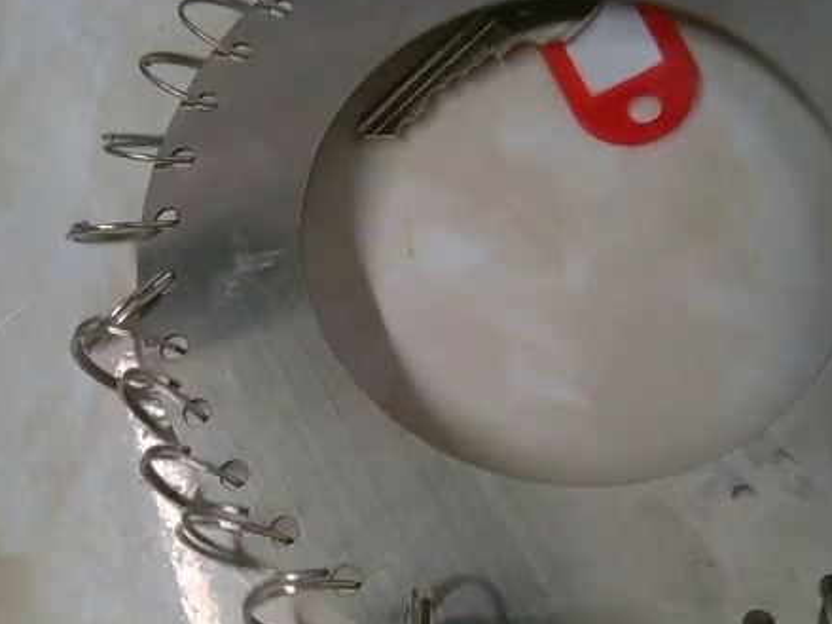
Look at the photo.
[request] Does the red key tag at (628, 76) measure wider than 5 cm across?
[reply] No
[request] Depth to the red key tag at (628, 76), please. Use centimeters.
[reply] 13 cm
